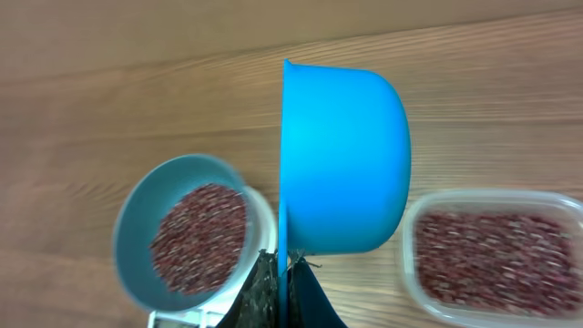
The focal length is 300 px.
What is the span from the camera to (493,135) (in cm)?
35.9

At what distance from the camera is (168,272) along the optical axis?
0.345m

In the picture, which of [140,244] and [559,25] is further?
[559,25]

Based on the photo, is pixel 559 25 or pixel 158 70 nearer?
pixel 559 25

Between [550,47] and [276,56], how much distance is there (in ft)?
1.261

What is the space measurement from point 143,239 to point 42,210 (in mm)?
305

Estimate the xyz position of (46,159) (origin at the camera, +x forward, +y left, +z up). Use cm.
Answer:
(56.8, 47.2, 0.5)

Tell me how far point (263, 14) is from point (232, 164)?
0.778 feet

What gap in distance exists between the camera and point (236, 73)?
1.696ft

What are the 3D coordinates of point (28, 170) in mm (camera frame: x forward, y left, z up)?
(570, 507, -16)

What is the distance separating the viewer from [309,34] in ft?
1.584

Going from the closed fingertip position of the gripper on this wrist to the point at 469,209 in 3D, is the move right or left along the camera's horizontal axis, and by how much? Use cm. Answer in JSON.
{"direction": "right", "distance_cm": 18.1}

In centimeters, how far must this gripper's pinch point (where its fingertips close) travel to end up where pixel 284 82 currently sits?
6.4

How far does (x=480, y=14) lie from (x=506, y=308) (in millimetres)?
381

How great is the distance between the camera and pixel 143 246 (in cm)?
35.7

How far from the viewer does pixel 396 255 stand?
0.340 metres

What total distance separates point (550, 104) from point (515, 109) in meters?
0.037

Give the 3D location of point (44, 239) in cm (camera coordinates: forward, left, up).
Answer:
(49.3, 41.2, -12.9)

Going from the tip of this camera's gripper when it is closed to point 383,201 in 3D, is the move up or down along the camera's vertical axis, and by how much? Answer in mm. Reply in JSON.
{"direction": "up", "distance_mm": 21}

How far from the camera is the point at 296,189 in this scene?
0.096 metres

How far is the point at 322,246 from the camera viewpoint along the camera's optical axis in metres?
0.110

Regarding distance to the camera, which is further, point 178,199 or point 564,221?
point 178,199

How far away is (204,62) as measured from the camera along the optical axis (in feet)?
1.804

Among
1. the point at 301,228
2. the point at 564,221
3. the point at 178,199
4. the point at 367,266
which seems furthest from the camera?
the point at 178,199

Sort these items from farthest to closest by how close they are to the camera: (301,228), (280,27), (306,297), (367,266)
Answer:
(280,27), (367,266), (301,228), (306,297)

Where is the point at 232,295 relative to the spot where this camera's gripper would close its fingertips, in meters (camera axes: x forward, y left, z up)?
(0.253, 0.066, -0.123)

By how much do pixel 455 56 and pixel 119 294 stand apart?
58.3 centimetres
